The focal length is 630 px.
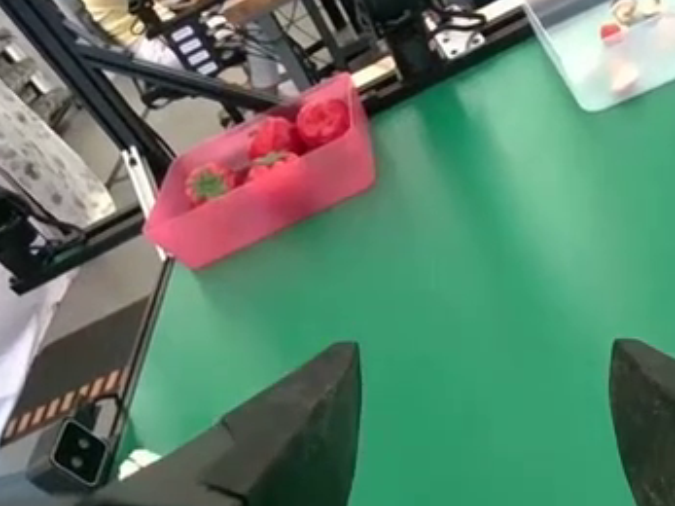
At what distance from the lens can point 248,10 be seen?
2215mm

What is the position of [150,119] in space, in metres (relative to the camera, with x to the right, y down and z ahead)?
(-0.267, -0.195, 0.981)

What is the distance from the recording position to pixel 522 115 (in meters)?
0.64

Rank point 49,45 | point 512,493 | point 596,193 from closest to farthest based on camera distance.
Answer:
point 512,493, point 596,193, point 49,45

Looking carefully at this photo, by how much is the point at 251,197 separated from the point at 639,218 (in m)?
0.39

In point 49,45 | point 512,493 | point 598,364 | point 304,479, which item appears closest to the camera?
point 304,479

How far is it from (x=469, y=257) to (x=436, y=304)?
0.168 feet

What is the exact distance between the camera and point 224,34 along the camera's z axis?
2464 mm

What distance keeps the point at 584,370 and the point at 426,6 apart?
0.54 metres

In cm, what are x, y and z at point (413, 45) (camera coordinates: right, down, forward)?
(9.6, -25.6, 78.5)

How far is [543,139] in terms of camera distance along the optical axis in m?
0.59

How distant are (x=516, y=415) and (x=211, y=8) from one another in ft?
7.61

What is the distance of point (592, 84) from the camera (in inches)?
21.91

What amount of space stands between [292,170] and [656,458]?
60.0cm

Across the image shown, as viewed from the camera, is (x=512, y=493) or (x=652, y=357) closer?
(x=652, y=357)

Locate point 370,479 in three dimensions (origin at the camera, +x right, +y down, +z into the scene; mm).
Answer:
(22, 141, 395)

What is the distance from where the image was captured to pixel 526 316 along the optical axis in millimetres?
430

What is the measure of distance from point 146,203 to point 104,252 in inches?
7.39

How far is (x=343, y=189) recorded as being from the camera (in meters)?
0.68

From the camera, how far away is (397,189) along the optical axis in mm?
650

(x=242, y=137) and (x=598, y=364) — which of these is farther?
(x=242, y=137)

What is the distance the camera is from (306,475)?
75 mm

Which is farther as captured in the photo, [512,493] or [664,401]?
[512,493]
